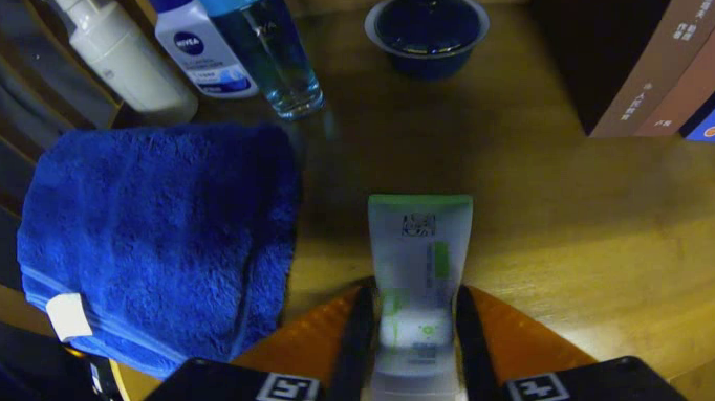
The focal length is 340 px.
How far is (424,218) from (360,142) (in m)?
0.07

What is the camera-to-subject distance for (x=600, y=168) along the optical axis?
0.17m

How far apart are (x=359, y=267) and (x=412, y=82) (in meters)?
0.14

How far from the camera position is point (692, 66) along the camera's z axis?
0.306 feet

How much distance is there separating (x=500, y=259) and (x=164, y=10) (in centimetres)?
25.0

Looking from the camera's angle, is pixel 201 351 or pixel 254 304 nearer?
pixel 201 351

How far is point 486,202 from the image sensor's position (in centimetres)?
17.6

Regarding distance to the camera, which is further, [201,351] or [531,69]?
[531,69]

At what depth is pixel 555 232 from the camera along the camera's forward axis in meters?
0.16

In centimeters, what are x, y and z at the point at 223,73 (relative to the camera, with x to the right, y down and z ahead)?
(-9.6, -9.5, 21.0)

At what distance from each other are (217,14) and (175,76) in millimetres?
118

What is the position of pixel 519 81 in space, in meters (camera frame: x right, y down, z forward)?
(0.107, -0.091, 0.198)

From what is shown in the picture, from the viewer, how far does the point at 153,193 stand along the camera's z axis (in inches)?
5.66

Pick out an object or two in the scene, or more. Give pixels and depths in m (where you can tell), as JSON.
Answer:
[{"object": "dark lidded bowl", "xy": [427, 30], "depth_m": 0.162}, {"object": "clear blue-capped bottle", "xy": [259, 25]}, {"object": "cosmetic tube", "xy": [418, 291], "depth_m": 0.146}, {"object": "white pump bottle", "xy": [115, 46]}, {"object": "white lotion bottle", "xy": [194, 36], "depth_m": 0.169}, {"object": "wooden tabletop", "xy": [609, 228], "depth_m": 0.152}]

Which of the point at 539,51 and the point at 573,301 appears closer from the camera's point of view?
the point at 573,301

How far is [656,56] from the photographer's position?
97 millimetres

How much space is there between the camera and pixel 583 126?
0.579ft

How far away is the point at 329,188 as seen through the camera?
0.654 feet
